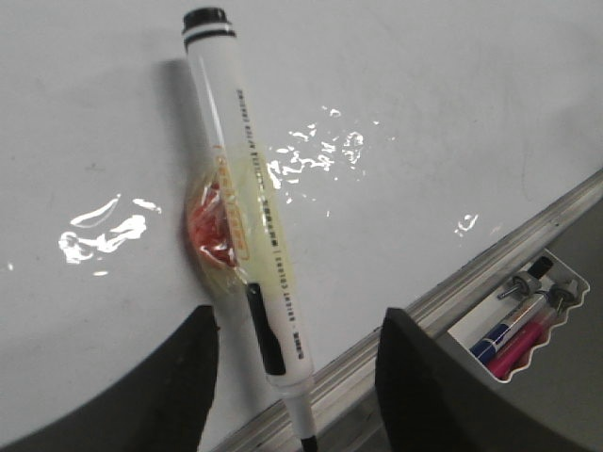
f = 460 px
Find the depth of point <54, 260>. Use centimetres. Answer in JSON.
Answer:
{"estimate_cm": 12.7}
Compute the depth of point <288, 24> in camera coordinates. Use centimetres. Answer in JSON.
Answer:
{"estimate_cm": 18.1}
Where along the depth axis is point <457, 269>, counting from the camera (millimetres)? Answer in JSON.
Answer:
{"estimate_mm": 241}
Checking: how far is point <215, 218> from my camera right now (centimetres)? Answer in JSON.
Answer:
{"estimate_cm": 14.5}
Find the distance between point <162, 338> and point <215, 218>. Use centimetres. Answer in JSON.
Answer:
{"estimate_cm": 4.0}
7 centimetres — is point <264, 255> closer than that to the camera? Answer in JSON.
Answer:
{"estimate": false}
